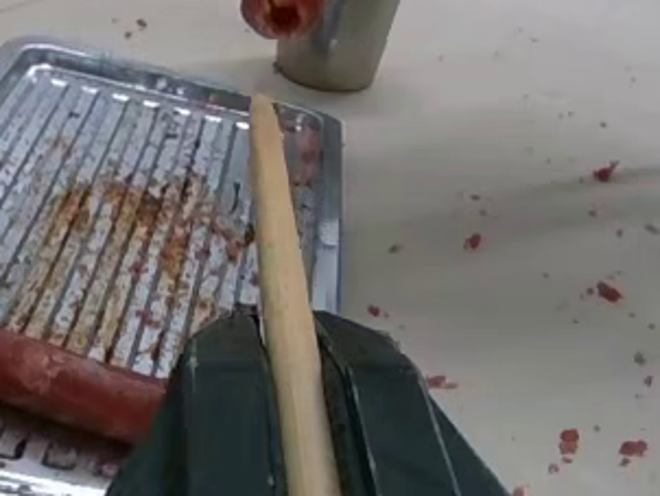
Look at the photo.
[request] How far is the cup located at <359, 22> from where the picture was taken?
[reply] 395 mm
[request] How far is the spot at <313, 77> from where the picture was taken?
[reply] 410 mm
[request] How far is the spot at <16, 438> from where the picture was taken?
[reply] 196 mm
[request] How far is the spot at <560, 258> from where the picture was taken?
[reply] 341 mm
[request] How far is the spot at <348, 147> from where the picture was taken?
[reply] 377 mm
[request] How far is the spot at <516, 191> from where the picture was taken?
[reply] 380 mm
